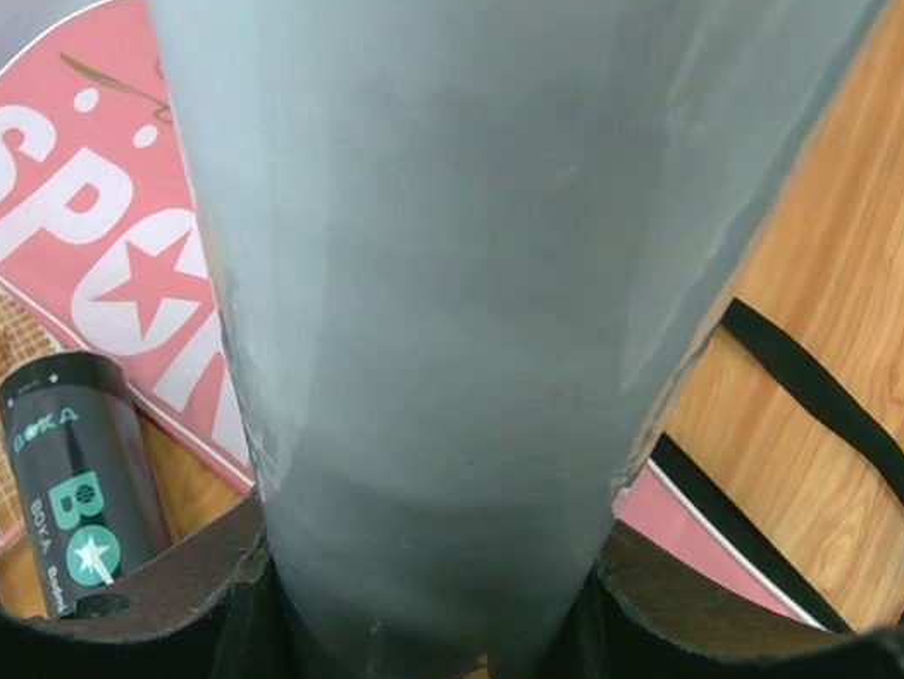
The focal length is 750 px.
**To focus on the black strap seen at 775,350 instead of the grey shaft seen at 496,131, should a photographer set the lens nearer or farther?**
Farther.

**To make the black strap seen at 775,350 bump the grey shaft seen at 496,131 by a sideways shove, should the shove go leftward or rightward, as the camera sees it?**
Leftward.

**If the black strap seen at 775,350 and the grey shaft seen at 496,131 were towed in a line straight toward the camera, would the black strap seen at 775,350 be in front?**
No.

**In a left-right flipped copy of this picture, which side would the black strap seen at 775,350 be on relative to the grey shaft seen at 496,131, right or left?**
Left.

